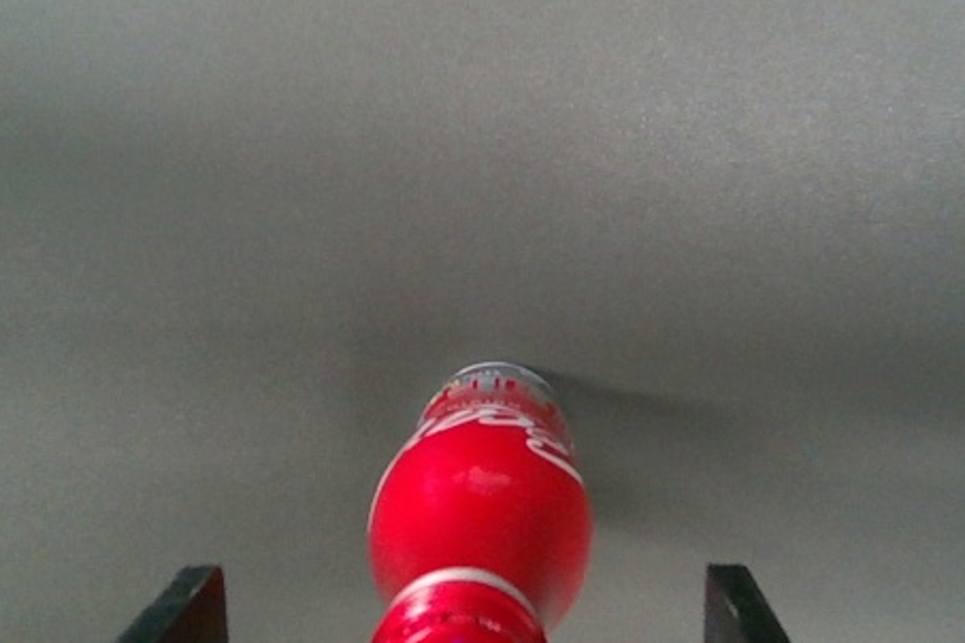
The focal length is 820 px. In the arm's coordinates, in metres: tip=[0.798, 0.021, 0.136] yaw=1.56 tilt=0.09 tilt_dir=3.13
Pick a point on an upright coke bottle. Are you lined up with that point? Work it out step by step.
Upright coke bottle: at (476, 607)
Spot straight below the gripper: (456, 581)
Error right in the image: about 0.005 m
Error up in the image: about 0.006 m (measured in the arm's xy plane; from this camera angle, the point appears below the landing spot)
Image right, in the arm's axes = (cos(yaw), sin(yaw)) = (cos(1.56), sin(1.56)) = (0.011, 1.000)
Image up, in the arm's axes = (-sin(yaw), cos(yaw)) = (-1.000, 0.011)
Move = error right * image right + error up * image up = 0.005 * (0.011, 1.000) + 0.006 * (-1.000, 0.011) = (-0.006, 0.005) m
New position = tip + move = (0.798, 0.021) + (-0.006, 0.005) = (0.792, 0.026) m
Distance to move = sqrt((-0.006)^2 + 0.005^2) = 0.008 m
Lined up (within 0.02 m)? 0.008 < 0.02, so yes
